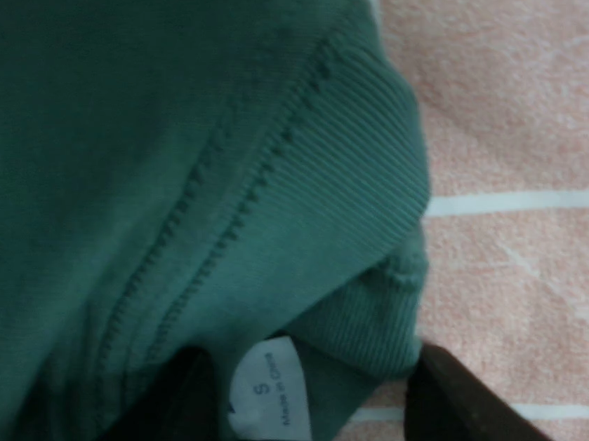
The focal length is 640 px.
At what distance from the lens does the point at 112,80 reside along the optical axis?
0.336ft

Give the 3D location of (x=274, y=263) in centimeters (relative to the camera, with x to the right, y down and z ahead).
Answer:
(-0.3, 0.7, 10.2)

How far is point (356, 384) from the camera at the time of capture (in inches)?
4.59

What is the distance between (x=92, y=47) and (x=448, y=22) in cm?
5.8

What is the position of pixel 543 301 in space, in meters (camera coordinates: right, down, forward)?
(0.045, 0.015, 0.117)

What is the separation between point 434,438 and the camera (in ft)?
0.32

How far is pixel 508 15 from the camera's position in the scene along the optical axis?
106 mm

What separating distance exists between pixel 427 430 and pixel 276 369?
0.03 meters

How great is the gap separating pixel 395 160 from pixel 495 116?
0.02m

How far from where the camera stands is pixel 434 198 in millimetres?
114

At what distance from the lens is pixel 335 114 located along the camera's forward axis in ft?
0.31

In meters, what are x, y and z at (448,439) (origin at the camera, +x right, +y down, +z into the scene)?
(0.022, 0.031, 0.091)

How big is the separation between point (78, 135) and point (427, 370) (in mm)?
68

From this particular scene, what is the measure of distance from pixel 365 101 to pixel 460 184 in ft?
0.09

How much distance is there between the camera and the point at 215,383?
0.374 feet

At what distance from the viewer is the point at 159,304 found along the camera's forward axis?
101mm

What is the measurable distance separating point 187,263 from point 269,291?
1.5 cm

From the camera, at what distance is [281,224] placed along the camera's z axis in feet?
0.33
